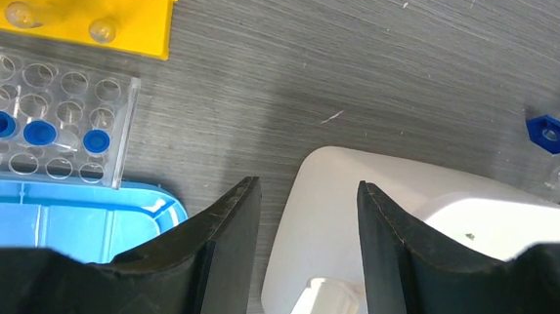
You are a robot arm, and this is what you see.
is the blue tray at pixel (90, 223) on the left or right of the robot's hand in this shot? Left
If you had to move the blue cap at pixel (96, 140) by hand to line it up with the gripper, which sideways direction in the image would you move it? Right
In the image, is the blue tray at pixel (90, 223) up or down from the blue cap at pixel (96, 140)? Down
